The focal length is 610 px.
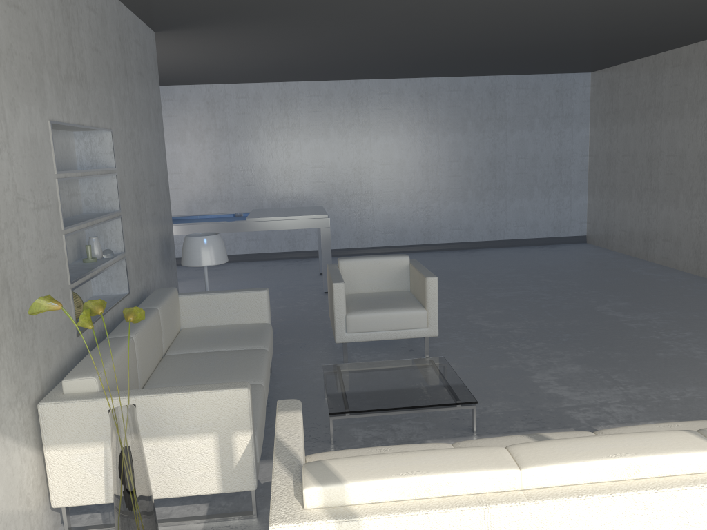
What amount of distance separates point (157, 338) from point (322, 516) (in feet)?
7.01

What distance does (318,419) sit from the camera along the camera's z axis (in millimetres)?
3469

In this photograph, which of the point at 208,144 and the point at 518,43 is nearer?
the point at 518,43

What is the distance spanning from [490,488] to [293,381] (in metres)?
2.59

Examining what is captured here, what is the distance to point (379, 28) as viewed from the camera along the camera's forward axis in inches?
202

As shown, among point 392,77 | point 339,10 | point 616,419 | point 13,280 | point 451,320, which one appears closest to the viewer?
point 13,280

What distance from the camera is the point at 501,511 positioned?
154 cm

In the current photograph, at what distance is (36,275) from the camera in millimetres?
2457

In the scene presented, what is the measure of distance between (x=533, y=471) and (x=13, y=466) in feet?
5.84

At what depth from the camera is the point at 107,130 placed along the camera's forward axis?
3488mm

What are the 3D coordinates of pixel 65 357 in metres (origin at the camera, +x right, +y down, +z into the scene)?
(-1.27, 0.41, 2.70)

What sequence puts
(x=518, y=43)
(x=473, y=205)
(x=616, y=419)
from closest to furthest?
(x=616, y=419) → (x=518, y=43) → (x=473, y=205)

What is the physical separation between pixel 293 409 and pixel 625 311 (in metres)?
4.20

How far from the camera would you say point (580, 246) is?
901cm

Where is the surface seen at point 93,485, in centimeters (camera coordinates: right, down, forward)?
(-102, 86, 240)

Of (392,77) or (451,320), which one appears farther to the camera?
(392,77)

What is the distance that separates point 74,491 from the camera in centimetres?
240

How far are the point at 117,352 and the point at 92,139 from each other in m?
1.49

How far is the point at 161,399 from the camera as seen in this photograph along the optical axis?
2367 millimetres

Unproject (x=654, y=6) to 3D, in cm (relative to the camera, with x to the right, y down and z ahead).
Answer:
(232, -199, 472)

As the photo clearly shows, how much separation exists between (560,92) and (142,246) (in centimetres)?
693

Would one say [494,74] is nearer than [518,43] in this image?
No

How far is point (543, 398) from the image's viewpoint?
3.64m
